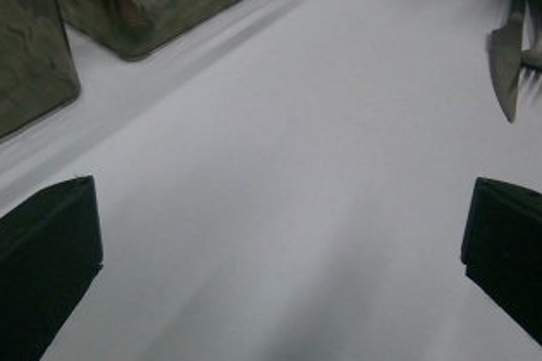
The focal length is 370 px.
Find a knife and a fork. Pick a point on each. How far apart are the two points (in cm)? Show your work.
Knife: at (505, 48), depth: about 26.0 cm
Fork: at (537, 61), depth: about 25.3 cm
Difference across the image: about 2.1 cm
Depth difference = 26.0 - 25.3 = 0.7 cm
Straight-line distance = sqrt(difference across the image^2 + depth difference^2) = sqrt(2.1^2 + 0.7^2) = 2.2 cm
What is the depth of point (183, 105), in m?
0.197
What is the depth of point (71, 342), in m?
0.122
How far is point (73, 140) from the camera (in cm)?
17.5
